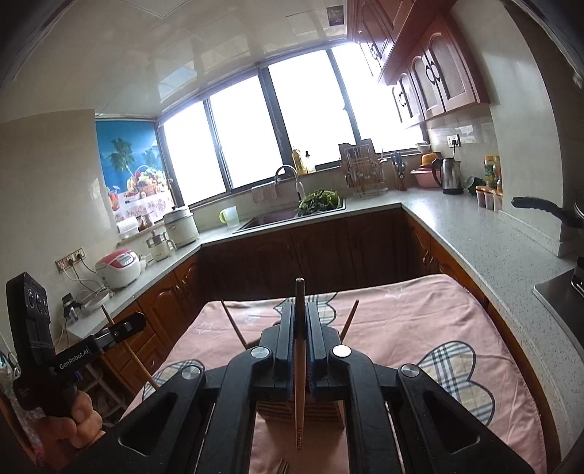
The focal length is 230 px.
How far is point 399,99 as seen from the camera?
1.260 meters

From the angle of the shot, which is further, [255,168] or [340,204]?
[255,168]

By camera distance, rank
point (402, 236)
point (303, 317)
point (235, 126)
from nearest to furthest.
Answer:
point (303, 317) → point (402, 236) → point (235, 126)

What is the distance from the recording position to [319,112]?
69.35 inches

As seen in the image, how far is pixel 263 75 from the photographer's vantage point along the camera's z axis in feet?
5.464

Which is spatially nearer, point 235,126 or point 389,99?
point 389,99

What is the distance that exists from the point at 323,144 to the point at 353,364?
2062 millimetres

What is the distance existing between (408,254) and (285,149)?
4.629 feet

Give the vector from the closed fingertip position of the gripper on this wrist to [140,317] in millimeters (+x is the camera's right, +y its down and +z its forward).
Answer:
(-161, 32, 53)

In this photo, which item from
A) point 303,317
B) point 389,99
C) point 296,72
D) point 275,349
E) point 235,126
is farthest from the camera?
point 235,126

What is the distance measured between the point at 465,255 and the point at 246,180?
2.040 meters

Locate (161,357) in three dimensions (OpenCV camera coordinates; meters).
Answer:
(-0.798, 0.632, 1.038)

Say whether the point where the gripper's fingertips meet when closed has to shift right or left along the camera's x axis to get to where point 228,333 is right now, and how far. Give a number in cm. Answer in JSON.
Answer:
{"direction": "left", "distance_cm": 19.2}

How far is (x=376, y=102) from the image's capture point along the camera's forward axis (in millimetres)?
1613

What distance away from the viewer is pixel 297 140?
189.8cm

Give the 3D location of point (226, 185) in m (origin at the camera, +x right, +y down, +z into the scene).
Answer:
(-0.716, -0.662, 2.165)

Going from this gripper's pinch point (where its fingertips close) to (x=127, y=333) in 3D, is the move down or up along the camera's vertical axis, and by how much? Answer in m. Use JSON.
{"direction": "down", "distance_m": 0.044}

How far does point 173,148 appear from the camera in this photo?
212.0cm

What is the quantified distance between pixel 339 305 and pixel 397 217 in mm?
886

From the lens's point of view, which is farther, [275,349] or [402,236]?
[402,236]

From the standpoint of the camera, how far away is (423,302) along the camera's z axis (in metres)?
0.478

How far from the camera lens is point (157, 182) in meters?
2.015

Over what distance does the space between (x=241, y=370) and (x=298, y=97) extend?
221.8cm

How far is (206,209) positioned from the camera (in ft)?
7.021

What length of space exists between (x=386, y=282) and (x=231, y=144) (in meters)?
1.898

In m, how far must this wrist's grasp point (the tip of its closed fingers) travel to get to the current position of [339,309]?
0.467

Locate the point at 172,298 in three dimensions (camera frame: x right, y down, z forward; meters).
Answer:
(-0.787, 0.302, 1.244)
